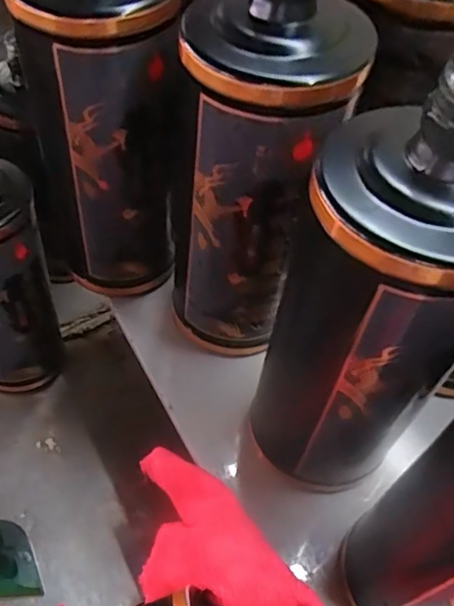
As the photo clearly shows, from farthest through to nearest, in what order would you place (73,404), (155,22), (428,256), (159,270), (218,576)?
(73,404)
(159,270)
(155,22)
(218,576)
(428,256)

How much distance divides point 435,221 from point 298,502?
172mm

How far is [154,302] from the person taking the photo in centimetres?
37.4

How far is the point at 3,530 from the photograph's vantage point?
34.7 cm

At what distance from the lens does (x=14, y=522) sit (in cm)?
36.1

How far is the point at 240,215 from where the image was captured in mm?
271

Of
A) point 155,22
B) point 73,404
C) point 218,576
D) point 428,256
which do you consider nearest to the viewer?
point 428,256

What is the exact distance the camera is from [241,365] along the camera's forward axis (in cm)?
34.3

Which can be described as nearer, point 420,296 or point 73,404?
point 420,296

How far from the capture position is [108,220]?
0.326 metres

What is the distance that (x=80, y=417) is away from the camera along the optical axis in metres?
0.441

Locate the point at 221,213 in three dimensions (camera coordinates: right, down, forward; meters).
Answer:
(-0.005, -0.038, 0.275)

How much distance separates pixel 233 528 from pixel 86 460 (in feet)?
0.695

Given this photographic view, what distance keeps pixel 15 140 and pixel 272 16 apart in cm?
25.9

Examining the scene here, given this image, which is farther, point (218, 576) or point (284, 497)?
point (284, 497)

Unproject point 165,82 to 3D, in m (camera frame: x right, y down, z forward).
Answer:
(-0.032, -0.098, 0.287)

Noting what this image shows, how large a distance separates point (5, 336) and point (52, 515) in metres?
0.141

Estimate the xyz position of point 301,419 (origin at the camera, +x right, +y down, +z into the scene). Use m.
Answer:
(0.037, 0.063, 0.272)

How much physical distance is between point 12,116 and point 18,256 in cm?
12.4

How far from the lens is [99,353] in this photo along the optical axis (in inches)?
19.26

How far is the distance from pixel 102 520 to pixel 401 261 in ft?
0.986

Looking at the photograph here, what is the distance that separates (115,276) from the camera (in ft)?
1.177
